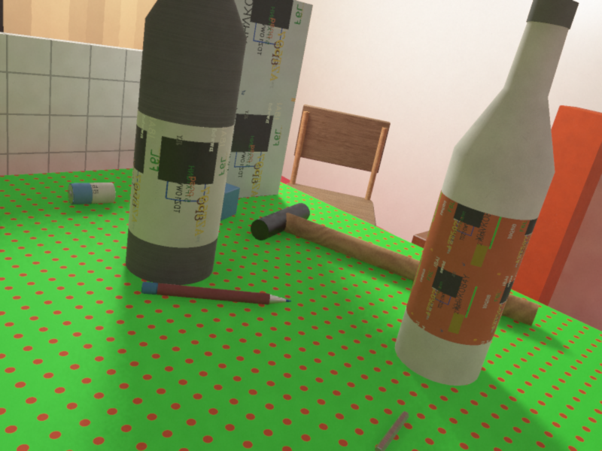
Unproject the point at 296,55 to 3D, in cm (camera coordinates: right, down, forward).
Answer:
(-0.7, -24.5, 74.4)

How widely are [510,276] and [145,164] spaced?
32.1 centimetres

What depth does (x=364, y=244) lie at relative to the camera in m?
0.63

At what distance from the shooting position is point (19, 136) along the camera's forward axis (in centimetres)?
72.9

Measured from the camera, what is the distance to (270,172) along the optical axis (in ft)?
2.62

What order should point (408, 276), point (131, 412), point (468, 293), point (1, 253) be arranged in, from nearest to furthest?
point (131, 412), point (468, 293), point (1, 253), point (408, 276)

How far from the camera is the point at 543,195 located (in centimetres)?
38.4

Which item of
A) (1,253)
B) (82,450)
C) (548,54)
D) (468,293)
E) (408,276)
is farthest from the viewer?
(408,276)

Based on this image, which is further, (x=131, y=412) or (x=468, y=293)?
(x=468, y=293)

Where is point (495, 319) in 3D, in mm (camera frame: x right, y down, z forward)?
(157, 76, 417)

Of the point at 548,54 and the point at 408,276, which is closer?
the point at 548,54

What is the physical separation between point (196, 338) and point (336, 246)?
0.26m

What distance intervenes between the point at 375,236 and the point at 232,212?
0.20 meters

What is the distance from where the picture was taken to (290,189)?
34.18 inches

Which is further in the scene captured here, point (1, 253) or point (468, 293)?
point (1, 253)

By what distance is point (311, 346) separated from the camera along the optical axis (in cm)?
44.4

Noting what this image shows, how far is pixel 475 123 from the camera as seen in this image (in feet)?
1.29

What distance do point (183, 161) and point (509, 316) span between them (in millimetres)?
380

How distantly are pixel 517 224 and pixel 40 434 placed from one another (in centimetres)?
34.5

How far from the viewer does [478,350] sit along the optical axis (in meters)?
0.42

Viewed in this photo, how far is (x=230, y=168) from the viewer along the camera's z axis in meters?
0.74

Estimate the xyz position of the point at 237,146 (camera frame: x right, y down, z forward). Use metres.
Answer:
(-0.090, -0.112, 0.736)

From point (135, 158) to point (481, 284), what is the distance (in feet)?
1.04
